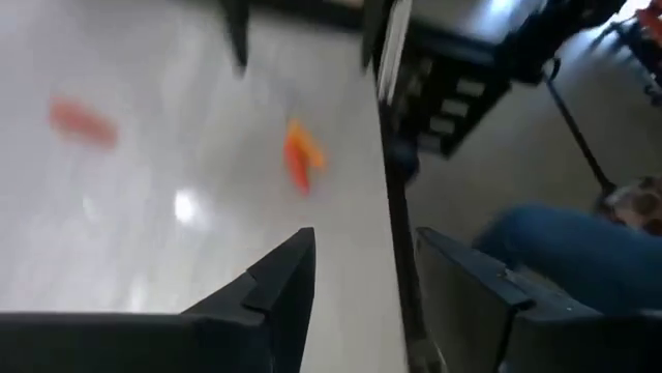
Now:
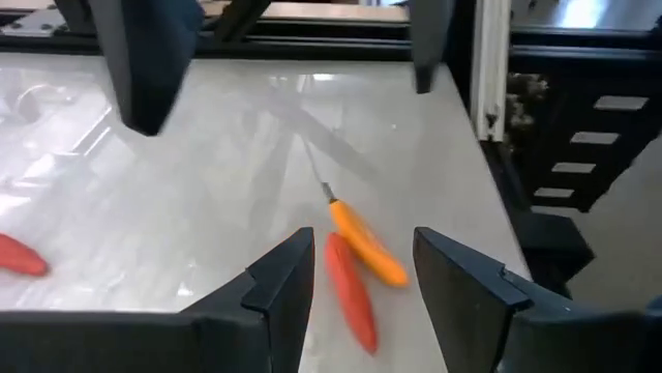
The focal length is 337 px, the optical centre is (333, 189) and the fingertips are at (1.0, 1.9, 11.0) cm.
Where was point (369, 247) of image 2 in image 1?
[308, 147]
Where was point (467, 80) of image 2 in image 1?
[379, 54]
